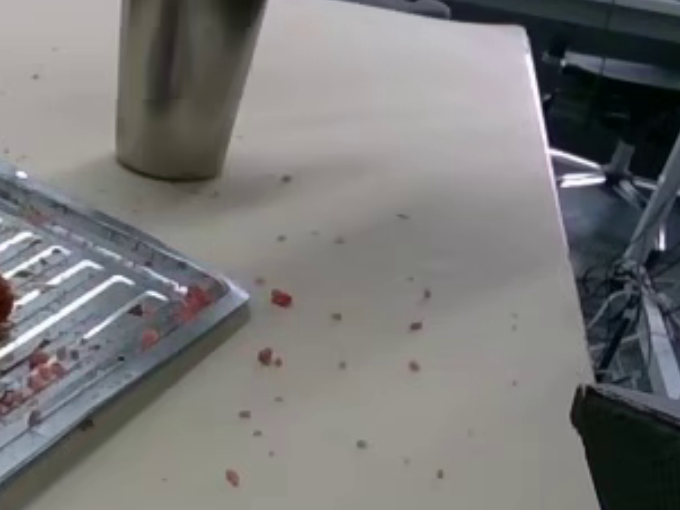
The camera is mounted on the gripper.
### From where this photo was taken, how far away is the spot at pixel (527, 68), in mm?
676 mm

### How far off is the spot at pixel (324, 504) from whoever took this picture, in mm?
214 mm

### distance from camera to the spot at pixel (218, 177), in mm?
396 mm

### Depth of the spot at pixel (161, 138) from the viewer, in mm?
375 mm

